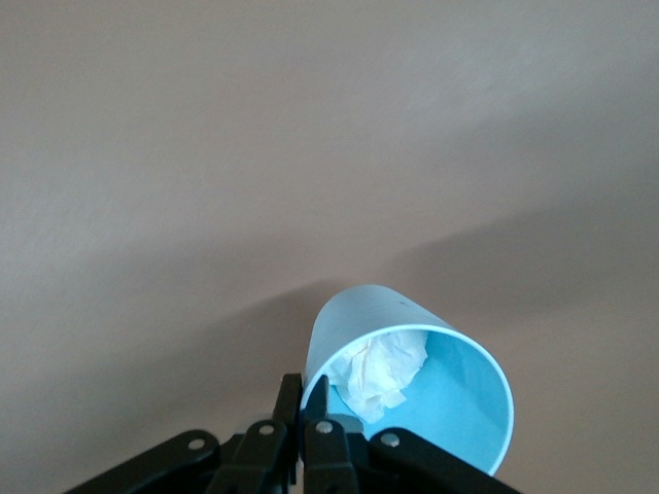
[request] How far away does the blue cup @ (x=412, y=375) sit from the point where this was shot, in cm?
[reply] 19.8 centimeters
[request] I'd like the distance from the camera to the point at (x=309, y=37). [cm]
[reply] 26.0 centimeters
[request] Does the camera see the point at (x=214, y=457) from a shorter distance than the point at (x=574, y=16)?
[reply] yes
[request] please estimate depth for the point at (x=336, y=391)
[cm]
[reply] 19.7 centimeters
